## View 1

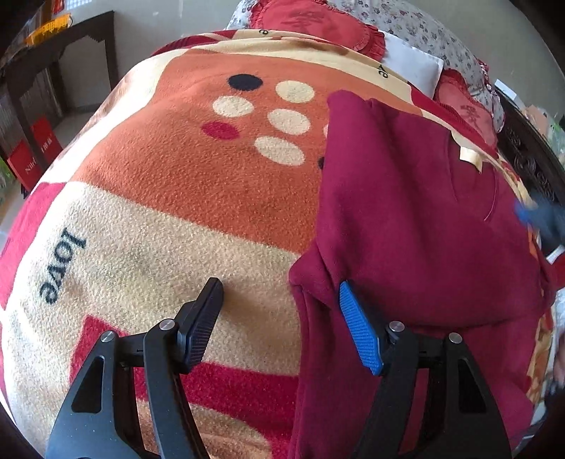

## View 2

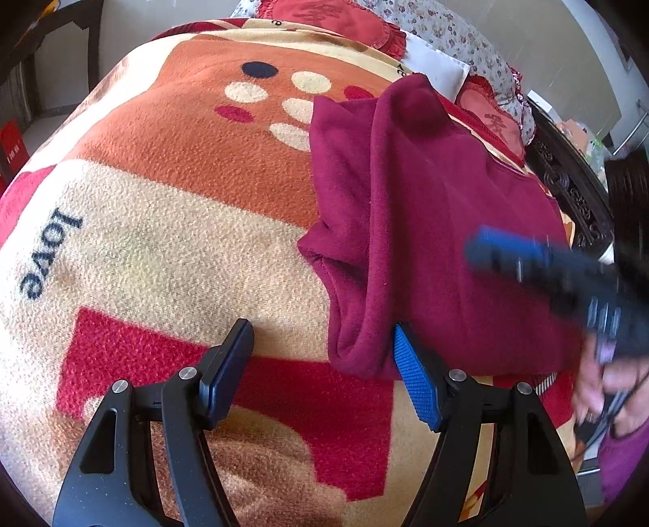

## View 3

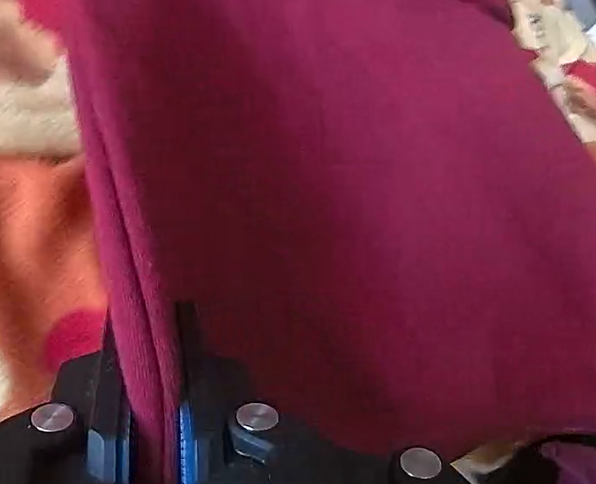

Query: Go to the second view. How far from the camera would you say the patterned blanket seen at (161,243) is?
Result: 106 mm.
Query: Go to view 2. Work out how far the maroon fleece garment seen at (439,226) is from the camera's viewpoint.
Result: 150 mm.
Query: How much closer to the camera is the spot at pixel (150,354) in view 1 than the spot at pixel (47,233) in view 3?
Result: 106 mm.
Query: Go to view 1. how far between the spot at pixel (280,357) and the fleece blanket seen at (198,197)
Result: 110 mm.
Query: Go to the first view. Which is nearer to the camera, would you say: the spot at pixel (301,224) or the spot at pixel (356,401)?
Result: The spot at pixel (356,401).
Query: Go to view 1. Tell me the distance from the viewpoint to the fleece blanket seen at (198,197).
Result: 133 mm.
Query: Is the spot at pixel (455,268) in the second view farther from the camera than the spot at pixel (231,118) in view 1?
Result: No.
